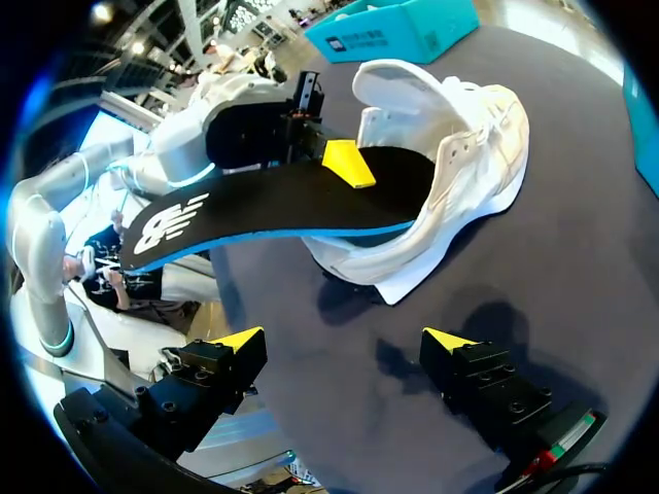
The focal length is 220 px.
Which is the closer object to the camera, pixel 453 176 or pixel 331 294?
pixel 453 176

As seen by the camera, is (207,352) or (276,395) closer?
(207,352)

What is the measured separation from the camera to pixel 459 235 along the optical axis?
0.637 feet

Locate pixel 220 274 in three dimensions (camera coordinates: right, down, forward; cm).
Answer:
(-27.8, 4.8, 43.1)

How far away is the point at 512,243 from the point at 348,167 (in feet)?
0.550

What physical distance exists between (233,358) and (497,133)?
227mm

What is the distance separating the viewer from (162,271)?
1016 mm

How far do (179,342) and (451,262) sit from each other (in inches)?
125.89

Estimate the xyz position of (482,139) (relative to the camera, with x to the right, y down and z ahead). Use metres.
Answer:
(0.094, -0.077, 0.110)

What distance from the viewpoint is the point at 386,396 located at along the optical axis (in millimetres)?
188

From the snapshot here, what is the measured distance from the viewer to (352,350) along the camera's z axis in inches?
8.83

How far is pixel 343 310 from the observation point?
0.244m

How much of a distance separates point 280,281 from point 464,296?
0.249 m

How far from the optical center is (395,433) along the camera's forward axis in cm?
16.7

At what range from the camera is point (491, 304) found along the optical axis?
162 millimetres

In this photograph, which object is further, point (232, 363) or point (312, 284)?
point (312, 284)

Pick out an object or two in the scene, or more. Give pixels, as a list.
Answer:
- insole (278, 206)

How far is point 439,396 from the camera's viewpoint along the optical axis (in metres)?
0.161
